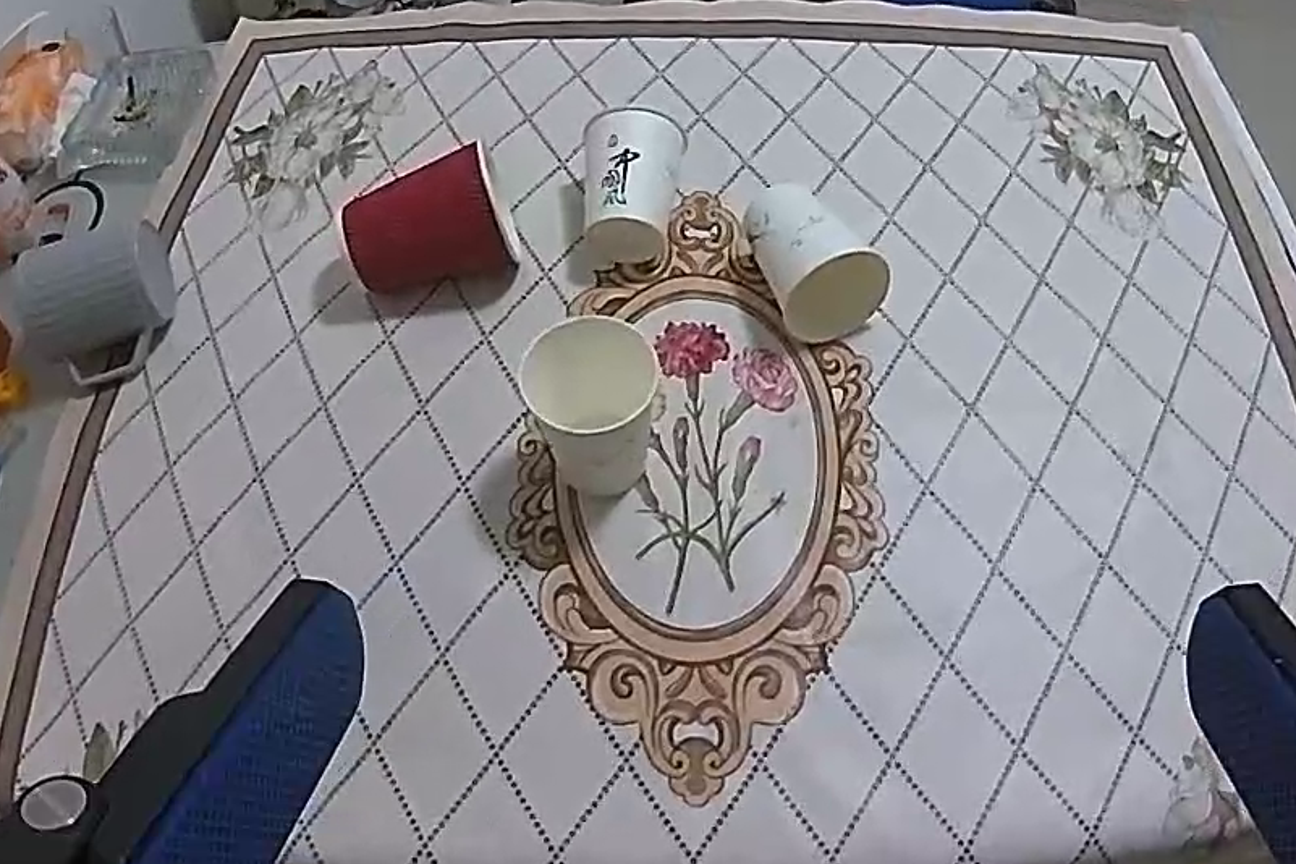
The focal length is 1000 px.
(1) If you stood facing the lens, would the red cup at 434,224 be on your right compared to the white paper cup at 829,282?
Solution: yes
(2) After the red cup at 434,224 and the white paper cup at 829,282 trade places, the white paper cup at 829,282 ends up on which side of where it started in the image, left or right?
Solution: left
